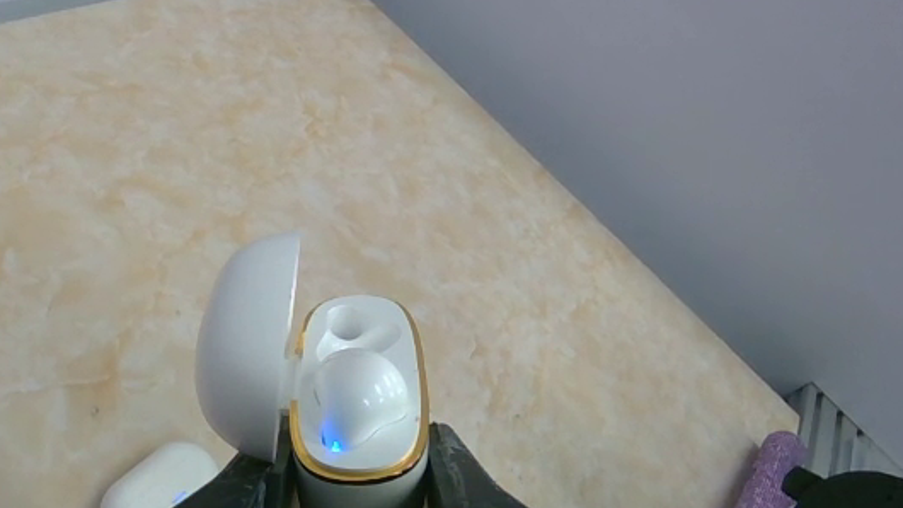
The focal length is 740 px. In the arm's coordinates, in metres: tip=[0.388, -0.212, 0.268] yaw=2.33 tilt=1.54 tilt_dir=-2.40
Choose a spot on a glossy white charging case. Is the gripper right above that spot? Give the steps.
Glossy white charging case: at (338, 379)
Where the gripper would land: (357, 441)
Offset right in the picture ≈ -0.018 m
Offset up in the picture ≈ -0.009 m, ignoring height (the point only appears above the landing spot because of the viewpoint)
Picture right, in the arm's axes = (cos(yaw), sin(yaw)) = (cos(2.33), sin(2.33)) = (-0.688, 0.725)
Picture up, in the arm's axes = (-sin(yaw), cos(yaw)) = (-0.725, -0.688)
Move = offset right × picture right + offset up × picture up = -0.018 × (-0.688, 0.725) + (-0.009) × (-0.725, -0.688) = (0.019, -0.007) m
Target = tip + move = (0.388, -0.212) + (0.019, -0.007) = (0.407, -0.219) m
Distance to move = √(0.019² + (-0.007)²) = 0.02025 m
Lined up (within 0.02 m)? 0.02025 ≥ 0.02, so no
